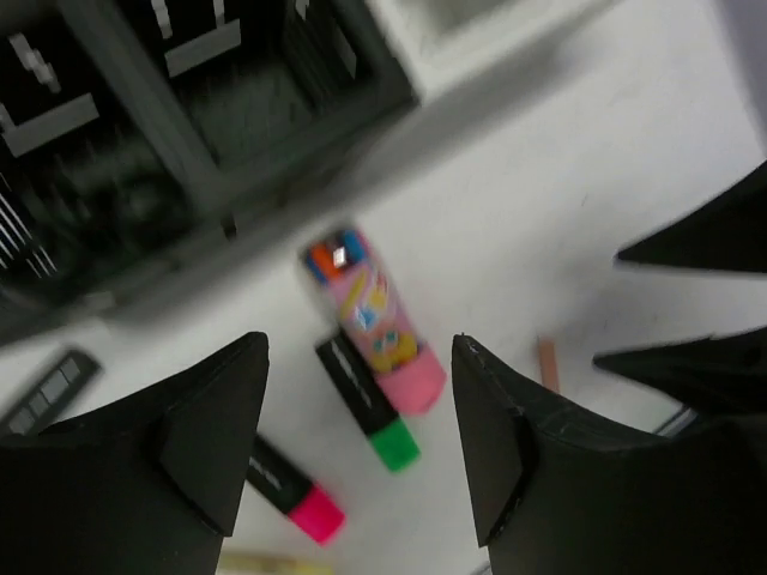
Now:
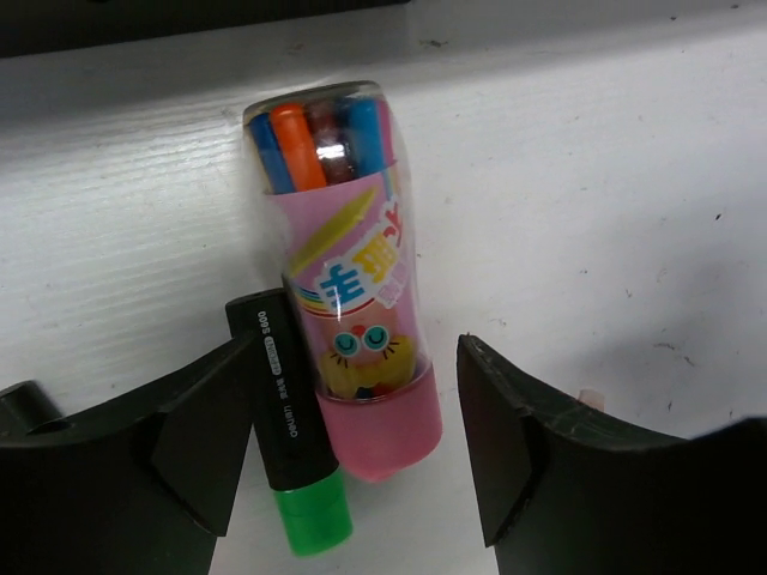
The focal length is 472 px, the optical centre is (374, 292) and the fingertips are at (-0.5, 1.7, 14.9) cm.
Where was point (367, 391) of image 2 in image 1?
[396, 365]
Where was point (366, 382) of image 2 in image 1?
[394, 361]
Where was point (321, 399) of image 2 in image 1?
[377, 380]
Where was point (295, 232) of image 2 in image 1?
[337, 301]
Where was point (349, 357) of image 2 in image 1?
[382, 352]
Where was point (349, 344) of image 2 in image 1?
[379, 345]
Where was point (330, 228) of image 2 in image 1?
[351, 293]
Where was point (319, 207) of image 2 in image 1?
[344, 285]
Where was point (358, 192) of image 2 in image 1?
[358, 272]
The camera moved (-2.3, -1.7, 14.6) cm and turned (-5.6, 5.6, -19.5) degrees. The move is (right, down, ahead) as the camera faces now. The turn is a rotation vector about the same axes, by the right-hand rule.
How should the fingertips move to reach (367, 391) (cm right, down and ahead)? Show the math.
Match in image 1: (396, 365)
Lens distortion: small
Without the rotation = (396, 365) rotated by (5.6, -5.6, 19.5) degrees = (333, 315)
Parallax in y = 315 − 391 = -76 px
Pixels from centre = 315 − 292 = 23 px
Depth = (focal length × move down − pixels from centre × move ahead) ÷ parallax = (472 × (-1.7) − 23 × 14.6) ÷ (-76) = (-802.4 − 335.8) ÷ (-76) = -1138.2 ÷ (-76) = 15.0 cm
Right of the camera = (x − centre x) × depth ÷ focal length = (367 − 374) × 15.0 ÷ 472 = -0.2 cm
Down from the camera = (y − centre y) × depth ÷ focal length = (391 − 292) × 15.0 ÷ 472 = 3.1 cm
From the fingertips = (right, down, depth) − fingertips = (-0.2, 3.1, 15.0) − (-0.5, 1.7, 14.9) = (0.3, 1.4, 0.1) cm
Between the fingers? yes
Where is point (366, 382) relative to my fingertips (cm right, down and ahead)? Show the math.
Match in image 1: (394, 361)
Lens distortion: small
Without the rotation = (394, 361) rotated by (5.6, -5.6, 19.5) degrees = (332, 310)
Parallax in y = 310 − 382 = -72 px
Pixels from centre = 310 − 292 = 18 px
Depth = (focal length × move down − pixels from centre × move ahead) ÷ parallax = (472 × (-1.7) − 18 × 14.6) ÷ (-72) = (-802.4 − 262.8) ÷ (-72) = -1065.2 ÷ (-72) = 14.8 cm
Right of the camera = (x − centre x) × depth ÷ focal length = (366 − 374) × 14.8 ÷ 472 = -0.3 cm
Down from the camera = (y − centre y) × depth ÷ focal length = (382 − 292) × 14.8 ÷ 472 = 2.8 cm
From the fingertips = (right, down, depth) − fingertips = (-0.3, 2.8, 14.8) − (-0.5, 1.7, 14.9) = (0.2, 1.1, -0.1) cm
Between the fingers? yes
